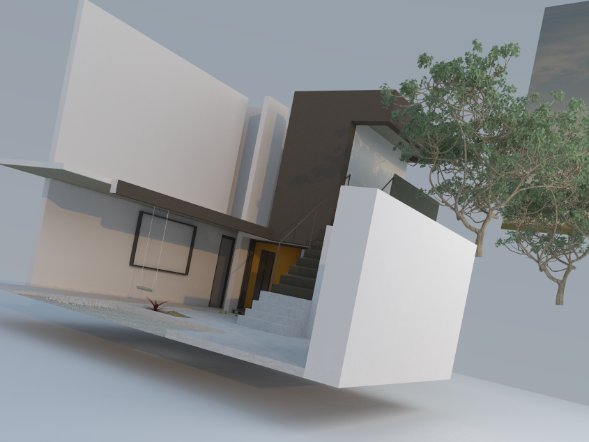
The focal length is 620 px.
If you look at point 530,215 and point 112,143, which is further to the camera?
point 530,215

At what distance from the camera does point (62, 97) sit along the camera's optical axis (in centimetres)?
1247

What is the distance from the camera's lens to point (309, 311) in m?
11.9

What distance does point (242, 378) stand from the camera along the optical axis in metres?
10.2

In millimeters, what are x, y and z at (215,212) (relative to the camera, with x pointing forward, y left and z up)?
(13528, 1740, 189)

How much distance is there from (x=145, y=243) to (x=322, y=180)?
4470 mm

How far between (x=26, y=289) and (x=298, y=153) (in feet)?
23.8

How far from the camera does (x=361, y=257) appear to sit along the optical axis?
7.18 metres

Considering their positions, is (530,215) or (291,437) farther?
(530,215)

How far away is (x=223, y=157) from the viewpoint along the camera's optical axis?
16.6 metres

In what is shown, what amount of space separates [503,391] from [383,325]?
401 inches

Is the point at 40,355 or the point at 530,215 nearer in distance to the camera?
the point at 40,355

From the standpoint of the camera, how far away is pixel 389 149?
663 inches

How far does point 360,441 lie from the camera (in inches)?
286

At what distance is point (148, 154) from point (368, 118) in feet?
16.9

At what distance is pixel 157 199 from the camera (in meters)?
12.0

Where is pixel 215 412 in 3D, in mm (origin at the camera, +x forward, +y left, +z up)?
(7303, 961, -2333)

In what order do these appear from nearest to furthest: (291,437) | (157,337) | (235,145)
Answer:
1. (291,437)
2. (157,337)
3. (235,145)

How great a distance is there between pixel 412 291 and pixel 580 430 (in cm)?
605

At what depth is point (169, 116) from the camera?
14811mm

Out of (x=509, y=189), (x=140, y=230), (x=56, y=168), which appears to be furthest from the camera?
(x=509, y=189)

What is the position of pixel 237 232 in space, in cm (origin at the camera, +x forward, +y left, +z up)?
(1736, 161, -32)

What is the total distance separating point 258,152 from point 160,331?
8.25 meters
